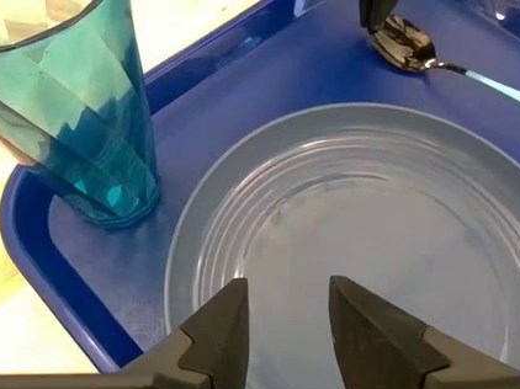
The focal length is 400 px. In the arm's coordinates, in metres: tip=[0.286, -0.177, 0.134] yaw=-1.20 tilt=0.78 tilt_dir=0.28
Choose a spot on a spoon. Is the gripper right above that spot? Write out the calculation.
Spoon: pixel (402, 42)
Where the gripper would land: (248, 356)
Offset right in the picture ~ 0.128 m
Offset up in the picture ~ 0.253 m
Picture right, in the arm's axes = (cos(yaw), sin(yaw)) = (cos(-1.20), sin(-1.20)) = (0.362, -0.932)
Picture up, in the arm's axes = (-sin(yaw), cos(yaw)) = (0.932, 0.362)
Move = offset right * picture right + offset up * picture up = 0.128 * (0.362, -0.932) + 0.253 * (0.932, 0.362) = (0.282, -0.028) m
Target = tip + move = (0.286, -0.177) + (0.282, -0.028) = (0.568, -0.205) m
Distance to move = sqrt(0.282**2 + (-0.028)**2) = 0.283 m
Lined up (within 0.02 m)? 0.283 >= 0.02, so no
